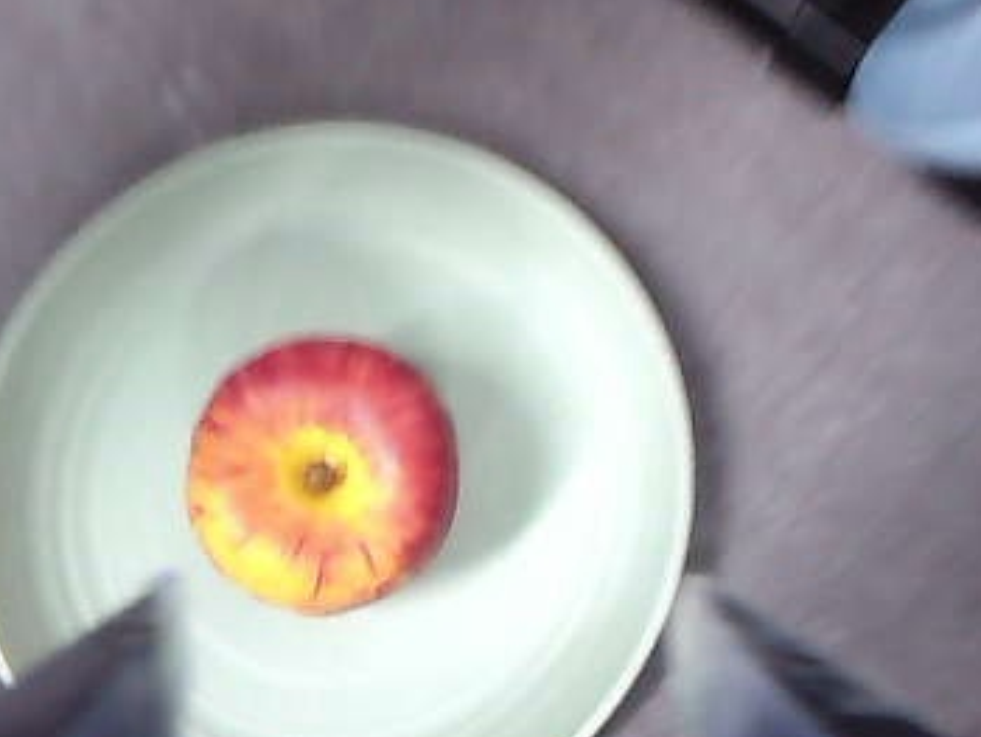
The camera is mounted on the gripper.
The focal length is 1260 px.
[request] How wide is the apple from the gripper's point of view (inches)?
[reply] 2.5 inches
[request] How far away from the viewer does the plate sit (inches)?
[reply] 13.3 inches
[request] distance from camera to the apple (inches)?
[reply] 11.7 inches
